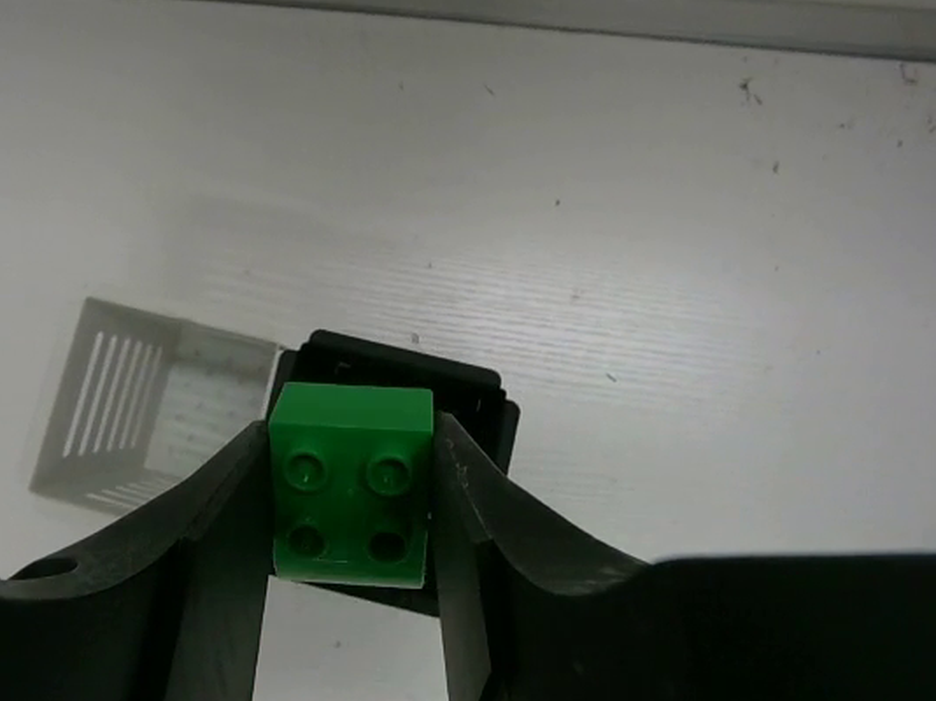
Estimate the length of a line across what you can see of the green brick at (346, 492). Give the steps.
Real size ≈ 3.9 cm
Endpoints: (342, 582), (352, 388)
Size in pixels = √((352 − 342)² + (582 − 388)²) = 194 px
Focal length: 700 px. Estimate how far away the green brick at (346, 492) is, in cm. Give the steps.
Depth = focal length × real size ÷ size in pixels = 700 × 3.9 ÷ 194 = 14.1 cm
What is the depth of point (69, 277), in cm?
36.2
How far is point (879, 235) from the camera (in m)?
0.340
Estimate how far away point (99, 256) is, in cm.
36.2
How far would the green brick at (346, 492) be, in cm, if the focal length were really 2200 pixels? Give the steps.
Depth = focal length × real size ÷ size in pixels = 2200 × 3.9 ÷ 194 = 44.2 cm
